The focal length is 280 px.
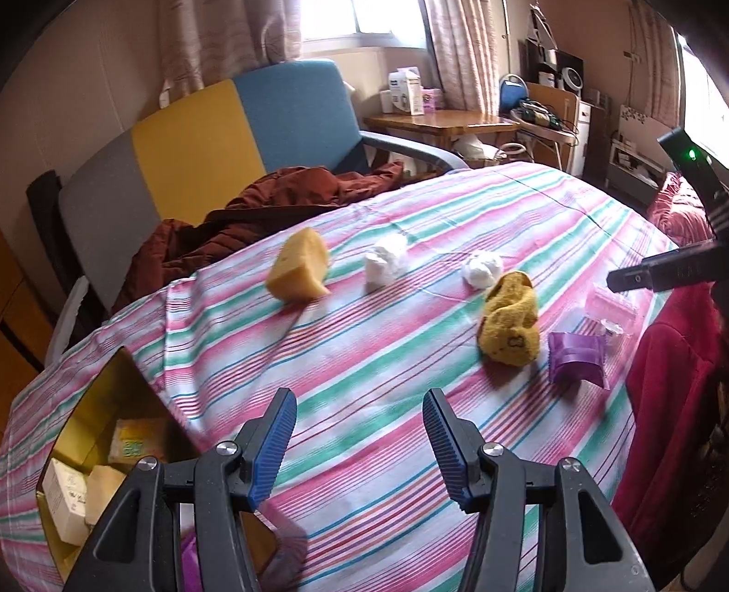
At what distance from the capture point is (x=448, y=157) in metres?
0.665

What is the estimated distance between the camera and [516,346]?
19.2 cm

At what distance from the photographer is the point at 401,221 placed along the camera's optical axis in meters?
0.407

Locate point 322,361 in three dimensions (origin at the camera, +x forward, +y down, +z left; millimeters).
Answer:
(245, 58, 38)

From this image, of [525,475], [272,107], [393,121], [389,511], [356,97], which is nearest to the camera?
[525,475]

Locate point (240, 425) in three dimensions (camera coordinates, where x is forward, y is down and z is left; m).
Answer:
(0.198, 0.105, 0.102)

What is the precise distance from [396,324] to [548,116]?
1.785 meters

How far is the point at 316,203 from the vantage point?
21.24 inches

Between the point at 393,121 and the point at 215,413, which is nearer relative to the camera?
the point at 215,413

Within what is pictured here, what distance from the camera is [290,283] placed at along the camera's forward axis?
0.913 feet

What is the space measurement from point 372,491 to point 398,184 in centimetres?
62.6

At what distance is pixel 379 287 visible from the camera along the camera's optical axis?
0.309 metres

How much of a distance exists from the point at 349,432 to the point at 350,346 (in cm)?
8.3

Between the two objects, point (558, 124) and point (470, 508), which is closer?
point (470, 508)

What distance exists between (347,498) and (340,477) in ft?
0.054

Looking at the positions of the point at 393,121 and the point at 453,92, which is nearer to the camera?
the point at 393,121

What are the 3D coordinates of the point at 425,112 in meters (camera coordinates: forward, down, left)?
(1.098, -0.860, -0.285)

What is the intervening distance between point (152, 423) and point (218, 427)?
0.234ft

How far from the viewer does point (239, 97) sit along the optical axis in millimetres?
677

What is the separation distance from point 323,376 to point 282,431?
0.468 feet

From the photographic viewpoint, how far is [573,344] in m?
0.186

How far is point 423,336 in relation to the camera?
0.254 meters

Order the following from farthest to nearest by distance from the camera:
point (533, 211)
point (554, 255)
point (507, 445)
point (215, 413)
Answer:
point (533, 211) > point (554, 255) > point (215, 413) > point (507, 445)
